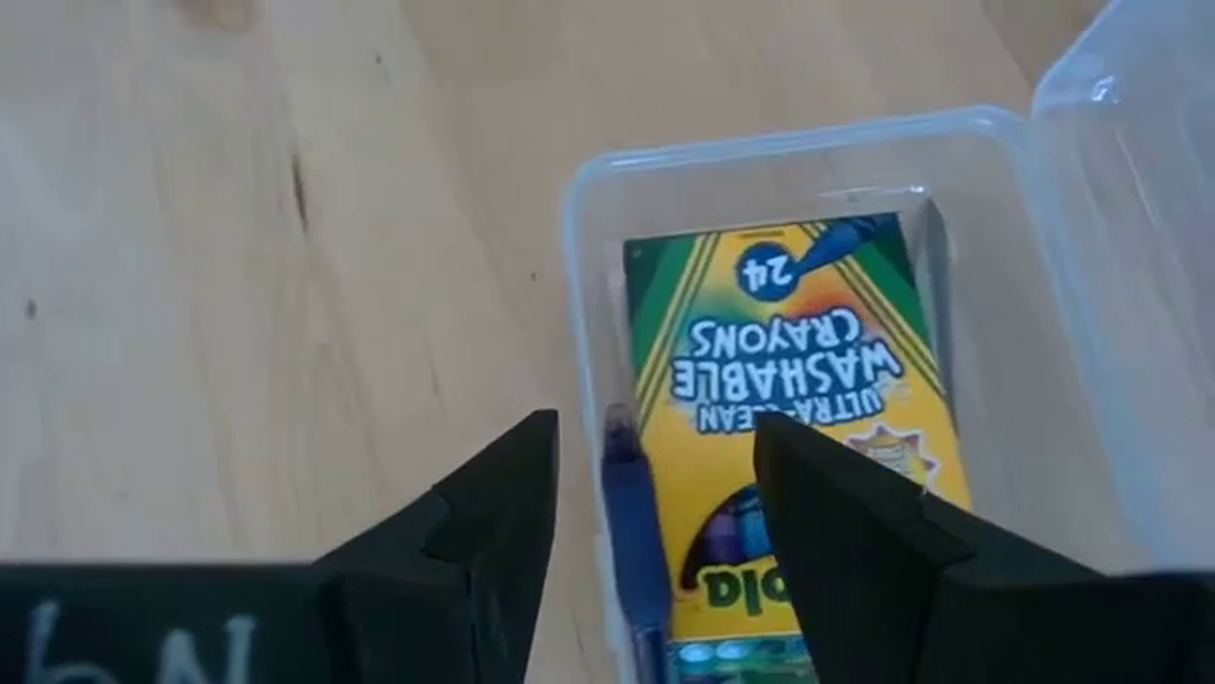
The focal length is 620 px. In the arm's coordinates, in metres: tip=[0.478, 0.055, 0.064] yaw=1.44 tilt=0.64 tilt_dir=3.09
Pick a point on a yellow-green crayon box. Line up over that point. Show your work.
Yellow-green crayon box: pixel (779, 325)
Going straight down, the gripper lands at: (658, 460)
Gap right in the image ≈ 0.028 m
Gap up in the image ≈ 0.030 m
Image right, in the arm's axes = (cos(yaw), sin(yaw)) = (cos(1.44), sin(1.44)) = (0.130, 0.991)
Image up, in the arm's axes = (-sin(yaw), cos(yaw)) = (-0.991, 0.130)
Move = gap right × image right + gap up × image up = 0.028 × (0.130, 0.991) + 0.030 × (-0.991, 0.130) = (-0.026, 0.032) m
Goal = tip + move = (0.478, 0.055) + (-0.026, 0.032) = (0.452, 0.087) m
Distance to move = √((-0.026)² + 0.032²) = 0.041 m
Lined up before the move (within 0.02 m)? 0.041 ≥ 0.02, so no
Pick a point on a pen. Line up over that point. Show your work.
Pen: pixel (638, 557)
Going straight down, the gripper lands at: (658, 460)
Gap right in the image ≈ -0.004 m
Gap up in the image ≈ -0.021 m
Image right, in the arm's axes = (cos(yaw), sin(yaw)) = (cos(1.44), sin(1.44)) = (0.130, 0.991)
Image up, in the arm's axes = (-sin(yaw), cos(yaw)) = (-0.991, 0.130)
Move = gap right × image right + gap up × image up = -0.004 × (0.130, 0.991) + (-0.021) × (-0.991, 0.130) = (0.020, -0.007) m
Goal = tip + move = (0.478, 0.055) + (0.020, -0.007) = (0.498, 0.048) m
Distance to move = √(0.020² + (-0.007)²) = 0.021 m
Lined up before the move (within 0.02 m)? 0.021 ≥ 0.02, so no
